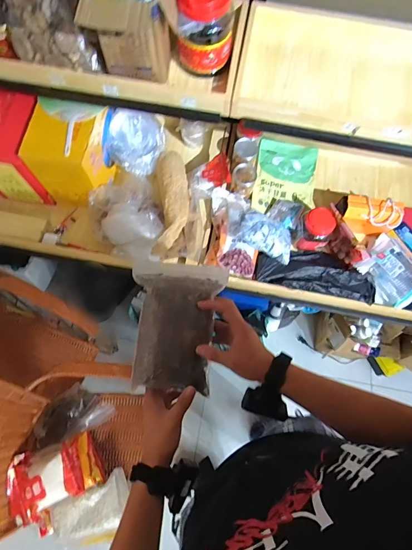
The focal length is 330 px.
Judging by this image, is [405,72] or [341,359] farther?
[341,359]

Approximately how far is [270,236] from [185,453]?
41.53 inches

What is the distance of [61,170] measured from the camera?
102.6 cm

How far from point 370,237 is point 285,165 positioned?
42.8 cm

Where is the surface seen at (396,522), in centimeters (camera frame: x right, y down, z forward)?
(18.2, 23.7, 31.3)

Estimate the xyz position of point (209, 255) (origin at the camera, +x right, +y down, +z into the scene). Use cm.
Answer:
(1.0, -6.5, 107.9)

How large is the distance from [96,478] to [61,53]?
3.745ft

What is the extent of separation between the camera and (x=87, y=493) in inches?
36.19

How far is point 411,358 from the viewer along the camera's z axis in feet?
4.762

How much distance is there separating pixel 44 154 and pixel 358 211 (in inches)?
39.96

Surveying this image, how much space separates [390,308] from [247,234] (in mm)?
525

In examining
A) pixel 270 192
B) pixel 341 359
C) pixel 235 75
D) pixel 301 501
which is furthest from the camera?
pixel 341 359

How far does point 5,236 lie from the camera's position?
1.171 meters

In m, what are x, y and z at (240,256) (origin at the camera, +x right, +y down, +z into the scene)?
(0.115, -0.060, 1.076)

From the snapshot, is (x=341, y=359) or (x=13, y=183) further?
(x=341, y=359)

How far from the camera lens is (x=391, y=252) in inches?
45.22

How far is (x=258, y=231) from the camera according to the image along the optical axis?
1.079m

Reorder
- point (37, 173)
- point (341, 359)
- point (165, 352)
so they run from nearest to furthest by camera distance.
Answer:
point (165, 352)
point (37, 173)
point (341, 359)

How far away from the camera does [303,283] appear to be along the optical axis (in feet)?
3.603

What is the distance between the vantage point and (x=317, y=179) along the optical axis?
1300mm

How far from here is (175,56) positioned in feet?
2.977

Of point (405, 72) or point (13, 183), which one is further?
point (13, 183)

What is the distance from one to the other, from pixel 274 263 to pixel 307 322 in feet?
2.448
